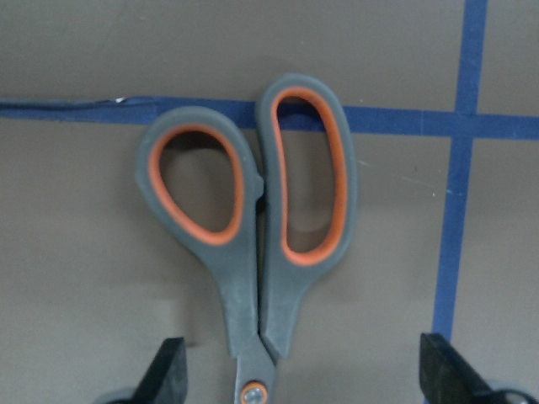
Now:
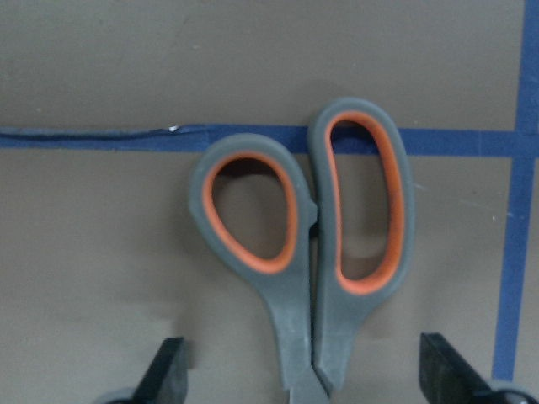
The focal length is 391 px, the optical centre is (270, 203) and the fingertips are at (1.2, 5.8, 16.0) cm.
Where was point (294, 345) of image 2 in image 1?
[241, 315]
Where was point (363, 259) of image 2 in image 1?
[309, 232]
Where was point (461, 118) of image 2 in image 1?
[404, 98]
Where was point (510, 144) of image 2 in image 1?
[450, 124]
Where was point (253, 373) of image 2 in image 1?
[202, 344]
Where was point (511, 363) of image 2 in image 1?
[449, 331]
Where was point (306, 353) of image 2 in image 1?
[252, 323]
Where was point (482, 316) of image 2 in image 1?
[421, 288]
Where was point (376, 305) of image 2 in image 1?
[320, 276]
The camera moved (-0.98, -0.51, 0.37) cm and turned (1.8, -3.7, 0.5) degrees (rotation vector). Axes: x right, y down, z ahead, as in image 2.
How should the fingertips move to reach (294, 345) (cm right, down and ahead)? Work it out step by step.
In image 1: (241, 315)
Lens distortion: small
With the camera's turn undone = (241, 315) rotated by (-1.8, 3.7, -0.5) degrees = (267, 328)
Shift in x = 267 - 294 = -27 px
Pixels from centre = 267 - 270 = -3 px
Depth = (focal length * move right - pixels from centre * move ahead) / shift = (391 * (-0.98) - (-3) * 0.37) / (-27) = (-383.18 - (-1.11)) / (-27) = -382.07 / (-27) = 14.2 cm
Right of the camera = (x - centre x) * depth / focal length = (294 - 270) * 14.2 / 391 = 0.9 cm
Down from the camera = (y - centre y) * depth / focal length = (345 - 203) * 14.2 / 391 = 5.2 cm
Offset = (right, down, depth) - fingertips = (0.9, 5.2, 14.2) - (1.2, 5.8, 16.0) = (-0.3, -0.6, -1.8) cm
Between the fingers? yes
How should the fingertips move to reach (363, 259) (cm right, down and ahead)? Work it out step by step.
In image 1: (309, 232)
Lens distortion: small
With the camera's turn undone = (309, 232) rotated by (-1.8, 3.7, -0.5) degrees = (335, 244)
Shift in x = 335 - 363 = -28 px
Pixels from centre = 335 - 270 = 65 px
Depth = (focal length * move right - pixels from centre * move ahead) / shift = (391 * (-0.98) - 65 * 0.37) / (-28) = (-383.18 - 24.05) / (-28) = -407.23 / (-28) = 14.5 cm
Right of the camera = (x - centre x) * depth / focal length = (363 - 270) * 14.5 / 391 = 3.4 cm
Down from the camera = (y - centre y) * depth / focal length = (259 - 203) * 14.5 / 391 = 2.1 cm
Offset = (right, down, depth) - fingertips = (3.4, 2.1, 14.5) - (1.2, 5.8, 16.0) = (2.2, -3.7, -1.5) cm
Between the fingers? no
